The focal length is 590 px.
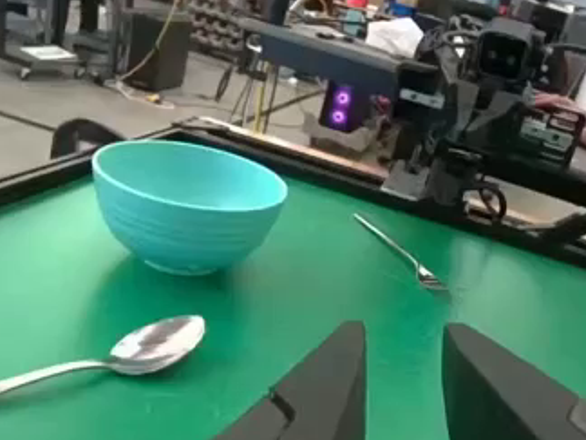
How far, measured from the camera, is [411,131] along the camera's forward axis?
722 mm

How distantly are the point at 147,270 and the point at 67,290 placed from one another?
7.1 cm

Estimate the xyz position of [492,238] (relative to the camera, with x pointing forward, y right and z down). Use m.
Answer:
(0.740, 0.260, 0.024)

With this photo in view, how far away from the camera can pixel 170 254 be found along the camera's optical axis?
0.471 meters

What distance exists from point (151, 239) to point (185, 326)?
0.085 meters

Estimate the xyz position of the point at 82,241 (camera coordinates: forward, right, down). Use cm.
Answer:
(49.7, -17.0, 1.8)

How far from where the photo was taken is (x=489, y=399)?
74 millimetres

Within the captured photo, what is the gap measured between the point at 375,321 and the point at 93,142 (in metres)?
0.391

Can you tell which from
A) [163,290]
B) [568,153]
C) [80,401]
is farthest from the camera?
[568,153]

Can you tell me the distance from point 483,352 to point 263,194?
480mm

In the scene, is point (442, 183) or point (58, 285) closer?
point (58, 285)

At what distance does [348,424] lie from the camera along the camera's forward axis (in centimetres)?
7.0

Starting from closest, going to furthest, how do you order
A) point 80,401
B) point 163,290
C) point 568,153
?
1. point 80,401
2. point 163,290
3. point 568,153

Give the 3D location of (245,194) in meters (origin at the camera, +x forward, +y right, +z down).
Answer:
(0.580, -0.045, -0.024)

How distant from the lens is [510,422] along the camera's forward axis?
67 mm

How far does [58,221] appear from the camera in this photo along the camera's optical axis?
1.704 feet

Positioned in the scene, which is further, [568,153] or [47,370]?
[568,153]

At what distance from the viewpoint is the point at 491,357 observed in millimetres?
85

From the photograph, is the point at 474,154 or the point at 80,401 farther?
the point at 474,154

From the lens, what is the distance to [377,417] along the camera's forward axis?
14.53 inches

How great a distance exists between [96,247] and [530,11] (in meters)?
0.482

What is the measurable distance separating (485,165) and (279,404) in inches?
28.33

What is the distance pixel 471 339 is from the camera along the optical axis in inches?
3.68
